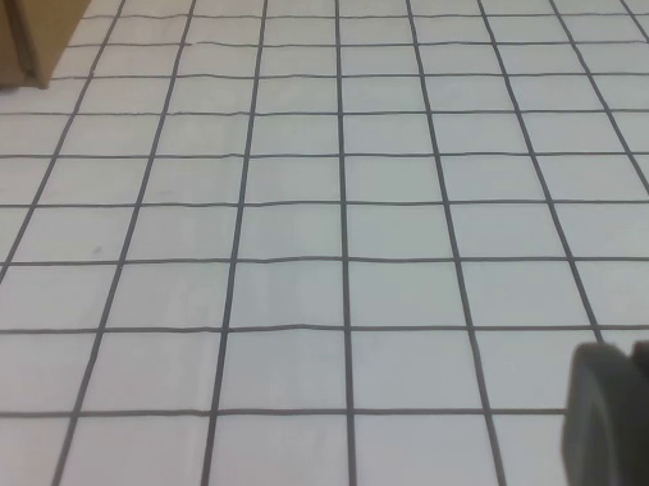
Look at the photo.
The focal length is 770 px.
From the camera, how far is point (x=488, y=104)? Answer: Approximately 405 mm
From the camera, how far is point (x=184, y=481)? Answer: Approximately 246 mm
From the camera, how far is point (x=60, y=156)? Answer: Approximately 383 mm
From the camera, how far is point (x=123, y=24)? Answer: Approximately 487 mm
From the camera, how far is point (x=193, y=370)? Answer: Approximately 280 mm
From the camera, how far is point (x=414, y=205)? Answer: Approximately 346 mm
